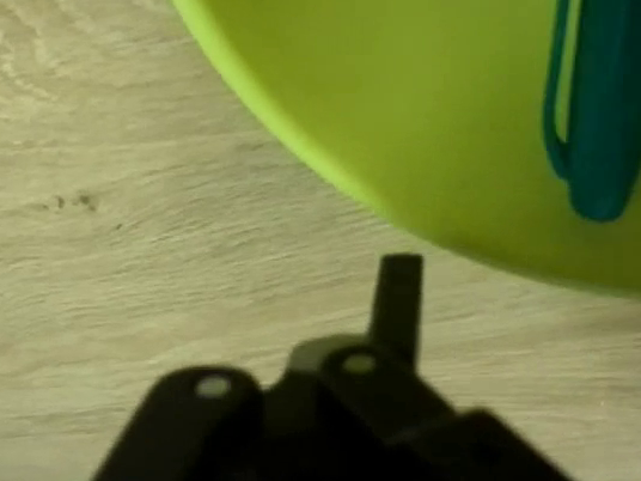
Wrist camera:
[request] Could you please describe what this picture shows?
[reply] A dark gripper is over a light wood-grain surface, near a round yellow-green plate or tray holding a teal pen-like object with a clip.
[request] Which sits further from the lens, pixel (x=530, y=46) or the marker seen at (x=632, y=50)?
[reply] Pixel (x=530, y=46)
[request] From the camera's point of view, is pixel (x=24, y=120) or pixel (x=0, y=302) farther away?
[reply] Pixel (x=0, y=302)
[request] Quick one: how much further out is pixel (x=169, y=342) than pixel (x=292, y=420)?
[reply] 250 mm
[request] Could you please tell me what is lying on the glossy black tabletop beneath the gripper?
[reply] The surface is actually light wood-grain, not glossy black.
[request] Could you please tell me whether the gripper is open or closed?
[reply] The gripper appears to be closed.
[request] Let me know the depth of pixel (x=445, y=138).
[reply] 161 mm
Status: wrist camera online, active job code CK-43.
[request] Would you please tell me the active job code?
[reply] CK-43
